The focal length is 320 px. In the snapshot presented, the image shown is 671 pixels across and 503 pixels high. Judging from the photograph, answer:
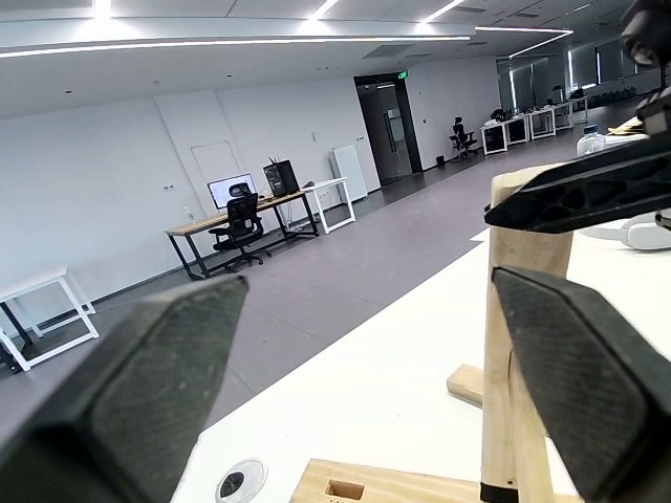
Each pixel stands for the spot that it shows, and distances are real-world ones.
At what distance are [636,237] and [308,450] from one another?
1.819ft

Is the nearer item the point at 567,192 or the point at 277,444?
the point at 567,192

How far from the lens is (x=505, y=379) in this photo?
15.7cm

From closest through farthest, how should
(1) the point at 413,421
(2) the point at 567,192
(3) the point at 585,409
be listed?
(3) the point at 585,409 < (2) the point at 567,192 < (1) the point at 413,421

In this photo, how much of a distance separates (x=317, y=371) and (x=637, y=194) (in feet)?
1.270

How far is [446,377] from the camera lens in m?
0.366

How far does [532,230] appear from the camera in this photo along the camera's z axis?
13.2 centimetres

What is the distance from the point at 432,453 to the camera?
0.285m

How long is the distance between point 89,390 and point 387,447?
314 mm

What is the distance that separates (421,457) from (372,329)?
22.5 centimetres

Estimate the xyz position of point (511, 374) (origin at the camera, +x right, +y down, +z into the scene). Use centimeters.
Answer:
(8.1, 5.1, 15.6)

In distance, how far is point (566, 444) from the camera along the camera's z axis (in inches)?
2.53

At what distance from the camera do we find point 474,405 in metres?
0.322

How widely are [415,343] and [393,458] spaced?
172 mm

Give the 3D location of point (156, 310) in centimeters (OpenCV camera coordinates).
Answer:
(-3.4, 0.7, 5.6)

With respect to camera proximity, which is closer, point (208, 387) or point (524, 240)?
point (208, 387)

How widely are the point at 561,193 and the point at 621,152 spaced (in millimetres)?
23

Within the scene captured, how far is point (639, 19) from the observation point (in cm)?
13.5

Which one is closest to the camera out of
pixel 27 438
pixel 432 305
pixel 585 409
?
pixel 27 438

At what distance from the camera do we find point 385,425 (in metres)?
0.327

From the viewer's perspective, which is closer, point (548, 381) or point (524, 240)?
point (548, 381)

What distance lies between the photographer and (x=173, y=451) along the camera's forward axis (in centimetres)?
5.4

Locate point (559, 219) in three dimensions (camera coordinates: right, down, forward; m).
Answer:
(0.086, -0.020, 0.129)
